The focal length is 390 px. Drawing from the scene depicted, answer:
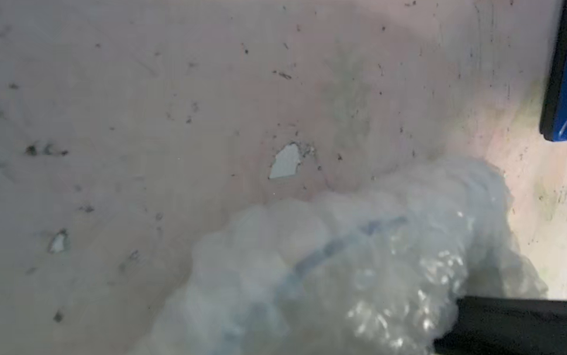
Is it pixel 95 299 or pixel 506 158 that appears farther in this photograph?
pixel 506 158

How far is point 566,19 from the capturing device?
18.9 cm

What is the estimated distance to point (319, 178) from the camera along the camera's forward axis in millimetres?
133

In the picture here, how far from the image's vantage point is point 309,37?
11.6cm

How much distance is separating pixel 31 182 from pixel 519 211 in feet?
0.771

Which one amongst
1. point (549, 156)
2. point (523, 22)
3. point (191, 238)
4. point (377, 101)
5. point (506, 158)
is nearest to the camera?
point (191, 238)

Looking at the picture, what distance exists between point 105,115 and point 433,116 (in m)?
0.118

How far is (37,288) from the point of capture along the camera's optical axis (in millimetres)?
101

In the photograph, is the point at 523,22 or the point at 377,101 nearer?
the point at 377,101

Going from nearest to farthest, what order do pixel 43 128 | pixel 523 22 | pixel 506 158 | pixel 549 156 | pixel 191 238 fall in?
pixel 43 128 → pixel 191 238 → pixel 523 22 → pixel 506 158 → pixel 549 156

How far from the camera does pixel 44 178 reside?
0.095 m

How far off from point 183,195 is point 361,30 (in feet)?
0.235

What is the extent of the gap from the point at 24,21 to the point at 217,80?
39 millimetres

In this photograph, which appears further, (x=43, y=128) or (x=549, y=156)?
(x=549, y=156)

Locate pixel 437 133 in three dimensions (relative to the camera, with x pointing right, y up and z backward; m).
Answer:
(0.067, 0.017, -0.160)

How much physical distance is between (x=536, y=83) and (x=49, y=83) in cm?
22.0

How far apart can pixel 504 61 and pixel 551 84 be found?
5.5cm

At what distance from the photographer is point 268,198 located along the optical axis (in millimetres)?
125

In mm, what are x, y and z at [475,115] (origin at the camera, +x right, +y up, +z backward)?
(91, 27, -172)

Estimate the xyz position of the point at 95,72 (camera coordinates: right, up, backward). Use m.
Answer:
(-0.039, 0.022, -0.093)

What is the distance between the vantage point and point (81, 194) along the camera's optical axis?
100 mm

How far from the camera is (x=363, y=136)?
13.8 centimetres

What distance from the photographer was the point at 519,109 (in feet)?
0.635
